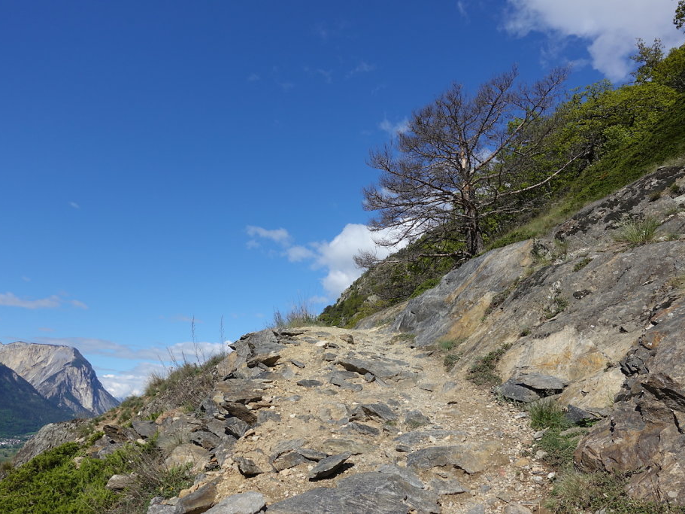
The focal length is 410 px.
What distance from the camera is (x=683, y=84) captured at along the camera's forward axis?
2819 centimetres

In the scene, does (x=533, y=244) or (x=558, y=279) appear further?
(x=533, y=244)

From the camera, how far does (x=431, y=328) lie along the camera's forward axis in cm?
1270

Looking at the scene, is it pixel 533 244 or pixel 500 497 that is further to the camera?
pixel 533 244

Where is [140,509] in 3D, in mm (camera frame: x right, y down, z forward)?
(-2751, 3437, 5487)

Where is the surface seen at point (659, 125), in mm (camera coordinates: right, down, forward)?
(11254, -4683, 15038)

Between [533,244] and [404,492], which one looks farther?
[533,244]

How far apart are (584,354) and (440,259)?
1675 centimetres

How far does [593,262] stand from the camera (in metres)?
9.15

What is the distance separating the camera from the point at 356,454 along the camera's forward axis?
564 cm

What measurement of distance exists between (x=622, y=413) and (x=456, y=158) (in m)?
16.3

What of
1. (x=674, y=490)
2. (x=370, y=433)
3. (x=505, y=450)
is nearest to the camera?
(x=674, y=490)

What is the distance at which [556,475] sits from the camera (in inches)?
177

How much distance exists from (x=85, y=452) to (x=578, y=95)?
31091mm

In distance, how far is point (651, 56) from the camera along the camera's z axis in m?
37.8

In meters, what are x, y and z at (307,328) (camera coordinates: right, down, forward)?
(-1.22, 2.44, 13.95)

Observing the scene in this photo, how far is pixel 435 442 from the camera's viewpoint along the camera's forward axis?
589cm

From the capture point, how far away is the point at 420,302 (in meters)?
14.5

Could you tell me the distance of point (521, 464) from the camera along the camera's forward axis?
4948mm

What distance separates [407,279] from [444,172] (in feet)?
20.1

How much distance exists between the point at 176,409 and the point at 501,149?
17.3 meters

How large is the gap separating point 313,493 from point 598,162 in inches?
690

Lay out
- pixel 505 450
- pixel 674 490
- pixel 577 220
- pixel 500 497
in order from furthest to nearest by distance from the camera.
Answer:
pixel 577 220 → pixel 505 450 → pixel 500 497 → pixel 674 490
